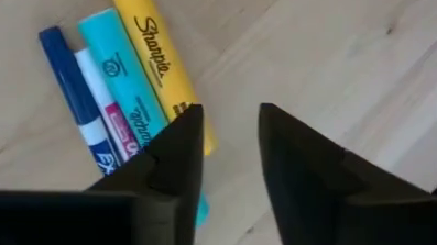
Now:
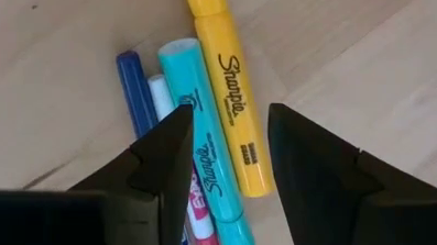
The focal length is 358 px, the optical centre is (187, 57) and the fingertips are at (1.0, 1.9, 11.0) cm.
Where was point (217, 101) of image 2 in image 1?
[143, 64]
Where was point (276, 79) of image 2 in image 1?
[205, 43]
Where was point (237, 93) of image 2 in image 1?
[159, 54]
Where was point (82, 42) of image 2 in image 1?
[3, 23]
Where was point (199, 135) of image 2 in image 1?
[130, 99]
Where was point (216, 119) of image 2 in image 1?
[144, 82]
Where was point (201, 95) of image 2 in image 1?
[124, 58]
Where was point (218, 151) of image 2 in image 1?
[152, 114]
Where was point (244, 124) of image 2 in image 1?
[172, 84]
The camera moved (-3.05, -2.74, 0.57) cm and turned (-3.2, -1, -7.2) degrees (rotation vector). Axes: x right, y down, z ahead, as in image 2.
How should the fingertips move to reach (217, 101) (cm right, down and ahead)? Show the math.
In image 1: (143, 64)
Lens distortion: small
With the camera's turn undone = (143, 64) rotated by (3.2, 1, 7.2) degrees = (150, 39)
Shift in x = 150 - 217 = -67 px
Pixels from centre = 150 - 187 = -37 px
Depth = (focal length * move right - pixels from centre * move ahead) / shift = (358 * (-3.05) - (-37) * 0.57) / (-67) = (-1091.9 - (-21.09)) / (-67) = -1070.81 / (-67) = 16.0 cm
Right of the camera = (x - centre x) * depth / focal length = (217 - 187) * 16.0 / 358 = 1.3 cm
Down from the camera = (y - centre y) * depth / focal length = (101 - 57) * 16.0 / 358 = 2.0 cm
Offset = (right, down, depth) - fingertips = (1.3, 2.0, 16.0) - (1.0, 1.9, 11.0) = (0.3, 0.1, 5.0) cm
Is that point where the fingertips would close? no
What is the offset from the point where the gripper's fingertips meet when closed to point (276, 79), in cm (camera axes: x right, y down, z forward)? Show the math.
In image 1: (205, 43)
Lens distortion: small
With the camera's turn undone = (205, 43) rotated by (3.2, 1, 7.2) degrees = (214, 26)
Shift in x = 214 - 276 = -62 px
Pixels from centre = 214 - 187 = 27 px
Depth = (focal length * move right - pixels from centre * move ahead) / shift = (358 * (-3.05) - 27 * 0.57) / (-62) = (-1091.9 - 15.39) / (-62) = -1107.29 / (-62) = 17.9 cm
Right of the camera = (x - centre x) * depth / focal length = (276 - 187) * 17.9 / 358 = 4.5 cm
Down from the camera = (y - centre y) * depth / focal length = (79 - 57) * 17.9 / 358 = 1.1 cm
Offset = (right, down, depth) - fingertips = (4.5, 1.1, 17.9) - (1.0, 1.9, 11.0) = (3.5, -0.8, 6.9) cm
Is that point where the fingertips would close? no
